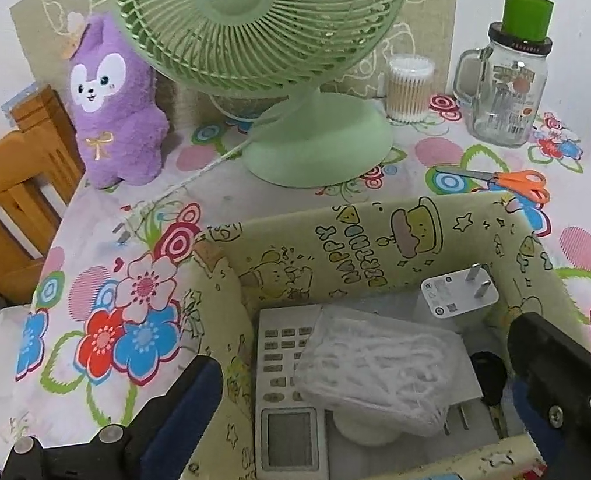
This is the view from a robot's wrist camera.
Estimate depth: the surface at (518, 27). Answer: 26.9cm.
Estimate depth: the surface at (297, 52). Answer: 23.1cm.
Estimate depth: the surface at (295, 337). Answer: 23.7cm.
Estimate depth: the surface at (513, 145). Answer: 37.0cm.
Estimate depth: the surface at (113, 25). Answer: 33.8cm.
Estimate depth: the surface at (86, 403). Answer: 25.6cm.
